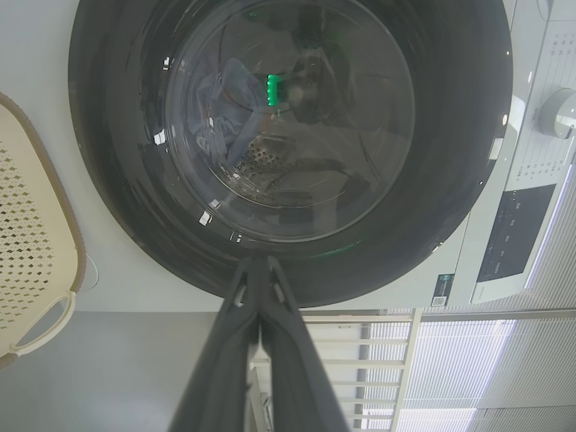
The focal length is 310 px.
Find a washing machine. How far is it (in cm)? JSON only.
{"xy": [313, 130], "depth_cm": 42.4}
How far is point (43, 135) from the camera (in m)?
0.405
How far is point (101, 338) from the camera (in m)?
0.724
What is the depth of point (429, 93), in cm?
33.3
